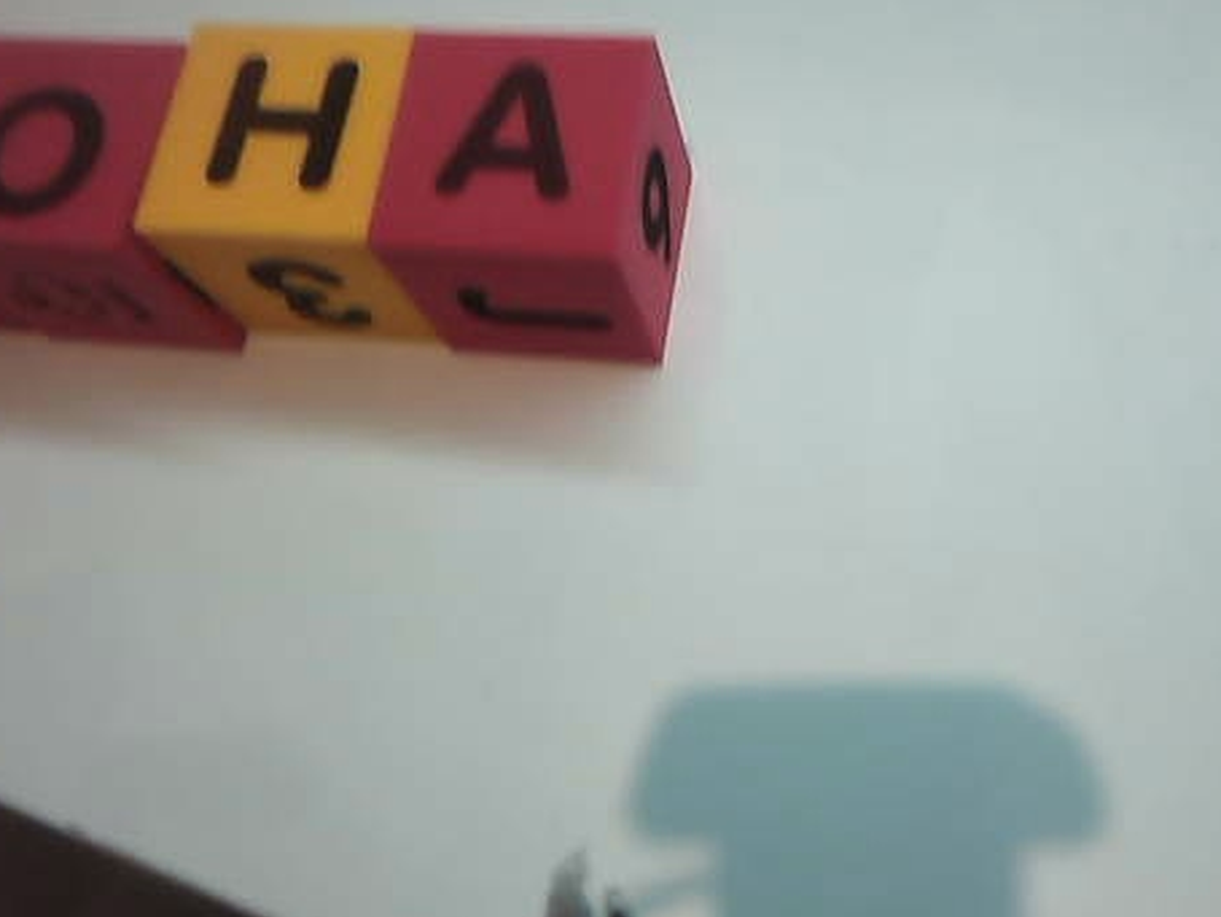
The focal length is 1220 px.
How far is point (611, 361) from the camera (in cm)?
27.8
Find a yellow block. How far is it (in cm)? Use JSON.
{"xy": [267, 170], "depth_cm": 24.8}
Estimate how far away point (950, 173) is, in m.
0.285
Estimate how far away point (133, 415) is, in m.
0.291
